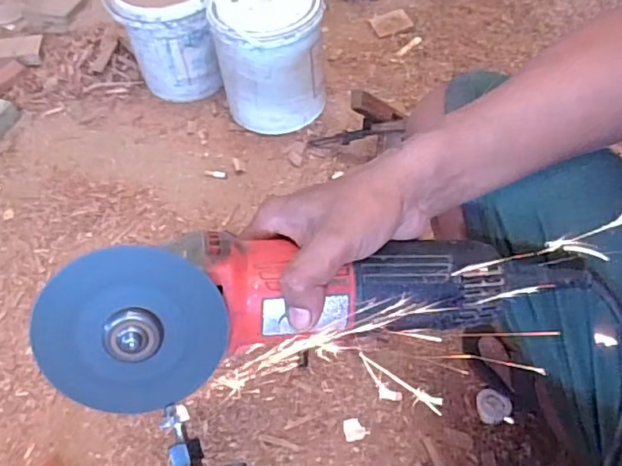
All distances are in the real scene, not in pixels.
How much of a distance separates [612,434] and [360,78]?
85.1cm

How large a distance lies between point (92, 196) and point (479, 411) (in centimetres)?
68.6

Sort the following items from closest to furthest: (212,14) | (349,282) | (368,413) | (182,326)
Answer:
(182,326)
(349,282)
(368,413)
(212,14)

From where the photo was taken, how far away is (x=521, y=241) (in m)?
0.420

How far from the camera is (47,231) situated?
2.966 feet

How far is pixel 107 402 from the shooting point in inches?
11.48

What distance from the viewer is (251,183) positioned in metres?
0.954

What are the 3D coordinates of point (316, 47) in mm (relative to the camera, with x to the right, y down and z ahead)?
(10, -301, 919)

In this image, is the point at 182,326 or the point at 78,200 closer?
the point at 182,326

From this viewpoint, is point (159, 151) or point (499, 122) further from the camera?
point (159, 151)

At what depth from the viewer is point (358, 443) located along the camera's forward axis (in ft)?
2.219

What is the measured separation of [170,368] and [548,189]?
292mm

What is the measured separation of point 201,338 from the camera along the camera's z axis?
0.961ft

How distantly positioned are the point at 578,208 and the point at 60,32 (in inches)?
49.31

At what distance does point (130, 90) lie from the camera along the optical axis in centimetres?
112.8

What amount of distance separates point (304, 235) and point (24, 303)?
65.8 cm

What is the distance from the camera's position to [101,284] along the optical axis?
27.0 cm

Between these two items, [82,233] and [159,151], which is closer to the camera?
[82,233]

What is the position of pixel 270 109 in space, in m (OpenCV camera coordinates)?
(-0.068, -0.210, 0.964)

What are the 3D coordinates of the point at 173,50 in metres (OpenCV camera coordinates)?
(-0.243, -0.323, 1.003)

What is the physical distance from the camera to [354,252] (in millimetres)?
309

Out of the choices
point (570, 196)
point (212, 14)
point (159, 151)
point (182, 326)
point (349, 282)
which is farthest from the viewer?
point (159, 151)

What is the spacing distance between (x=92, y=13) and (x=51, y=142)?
1.464ft
